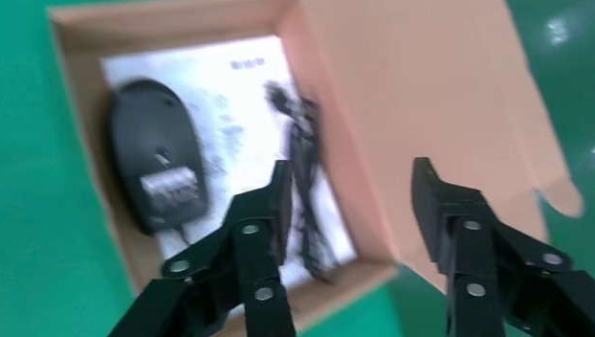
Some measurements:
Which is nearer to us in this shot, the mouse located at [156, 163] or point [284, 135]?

the mouse located at [156, 163]

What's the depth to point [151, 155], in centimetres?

28.2 cm

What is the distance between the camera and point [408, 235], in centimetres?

31.3 cm

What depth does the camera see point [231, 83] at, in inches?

13.4 in

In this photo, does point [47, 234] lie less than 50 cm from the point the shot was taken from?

yes

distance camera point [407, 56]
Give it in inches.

13.3 in

